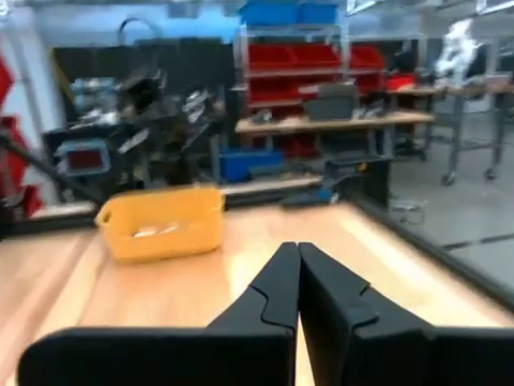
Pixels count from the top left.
Question: Tell me if the yellow tray at pixel (160, 224) is wider than 400 millimetres.
Answer: nope

